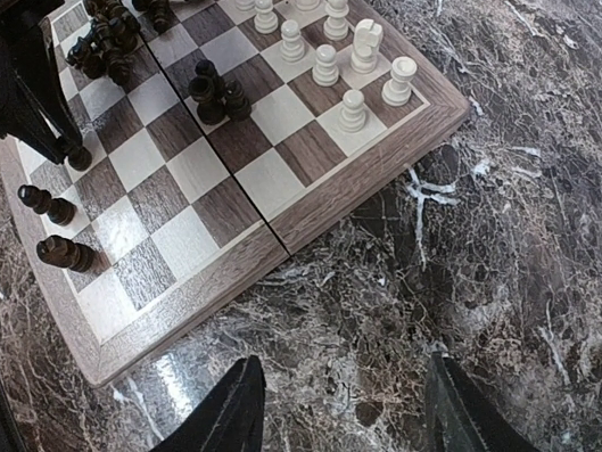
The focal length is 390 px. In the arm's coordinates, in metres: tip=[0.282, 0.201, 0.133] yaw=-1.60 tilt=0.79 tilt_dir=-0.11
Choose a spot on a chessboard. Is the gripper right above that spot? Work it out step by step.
Chessboard: at (192, 207)
Where the gripper would land: (327, 342)
Error right in the image ≈ -0.076 m
Error up in the image ≈ 0.071 m
Image right, in the arm's axes = (cos(yaw), sin(yaw)) = (cos(-1.60), sin(-1.60)) = (-0.029, -1.000)
Image up, in the arm's axes = (-sin(yaw), cos(yaw)) = (1.000, -0.029)
Move = error right × image right + error up × image up = -0.076 × (-0.029, -1.000) + 0.071 × (1.000, -0.029) = (0.073, 0.074) m
Goal = tip + move = (0.282, 0.201) + (0.073, 0.074) = (0.355, 0.275) m
Distance to move = √(0.073² + 0.074²) = 0.104 m
Lined up (within 0.02 m)? 0.104 ≥ 0.02, so no
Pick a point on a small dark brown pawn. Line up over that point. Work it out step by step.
Small dark brown pawn: at (211, 109)
Where the gripper would land: (327, 342)
Error right in the image ≈ -0.069 m
Error up in the image ≈ 0.124 m
Image right, in the arm's axes = (cos(yaw), sin(yaw)) = (cos(-1.60), sin(-1.60)) = (-0.029, -1.000)
Image up, in the arm's axes = (-sin(yaw), cos(yaw)) = (1.000, -0.029)
Move = error right × image right + error up × image up = -0.069 × (-0.029, -1.000) + 0.124 × (1.000, -0.029) = (0.126, 0.065) m
Goal = tip + move = (0.282, 0.201) + (0.126, 0.065) = (0.408, 0.266) m
Distance to move = √(0.126² + 0.065²) = 0.142 m
Lined up to begin with (within 0.02 m)? 0.142 ≥ 0.02, so no
